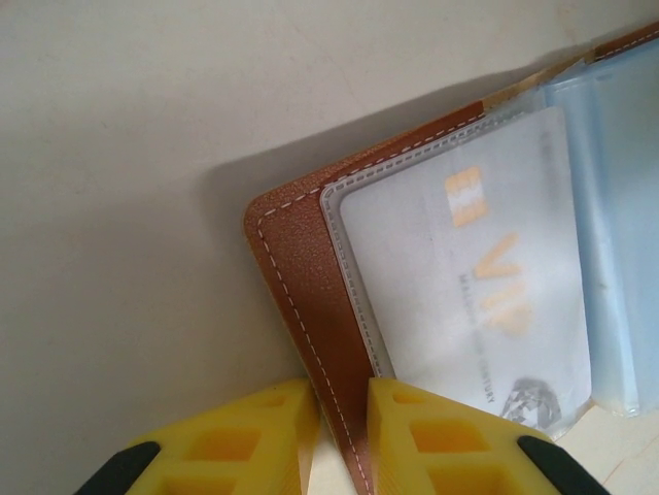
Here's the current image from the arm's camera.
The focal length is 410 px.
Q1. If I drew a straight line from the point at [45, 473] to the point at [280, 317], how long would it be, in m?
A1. Straight line: 0.052 m.

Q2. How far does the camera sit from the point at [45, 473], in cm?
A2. Approximately 7.5 cm.

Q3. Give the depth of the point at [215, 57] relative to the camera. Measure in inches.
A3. It's about 2.9 in away.

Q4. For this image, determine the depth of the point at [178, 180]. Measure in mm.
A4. Around 74 mm.

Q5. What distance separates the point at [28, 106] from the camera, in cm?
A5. 6.4 cm, roughly.

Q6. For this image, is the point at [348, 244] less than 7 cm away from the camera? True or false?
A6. False

